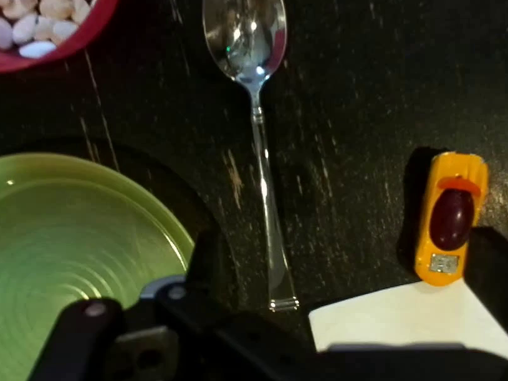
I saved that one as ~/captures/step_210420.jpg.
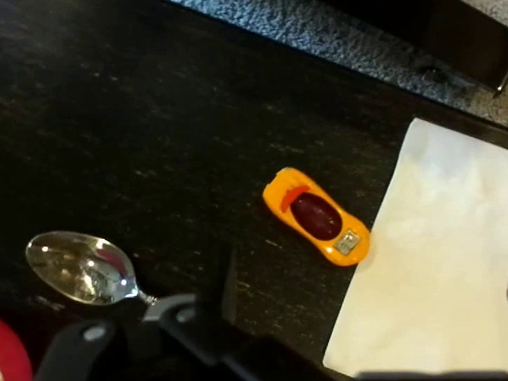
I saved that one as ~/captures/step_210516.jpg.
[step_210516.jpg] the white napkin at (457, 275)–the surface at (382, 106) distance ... 11.4 cm
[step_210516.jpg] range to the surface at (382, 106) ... 31.4 cm
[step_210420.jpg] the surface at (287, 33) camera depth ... 24.4 cm
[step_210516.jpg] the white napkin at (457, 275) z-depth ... 31.0 cm
